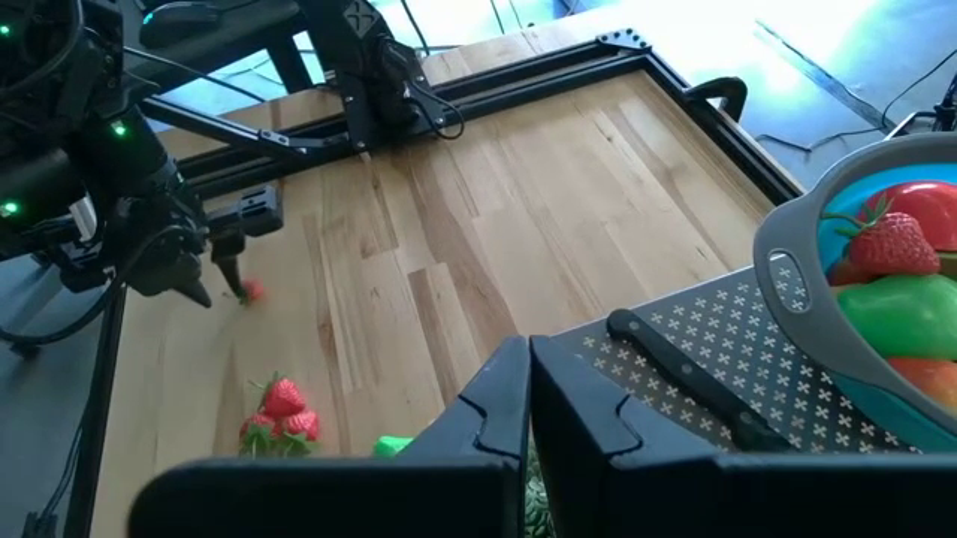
Tell me if the strawberry located at (x=284, y=402) would slide into a 20 mm opening without touching the sides.

no

need distance the strawberry located at (x=284, y=402) to the black-handled knife located at (x=755, y=438)
Give it in millimetres.

366

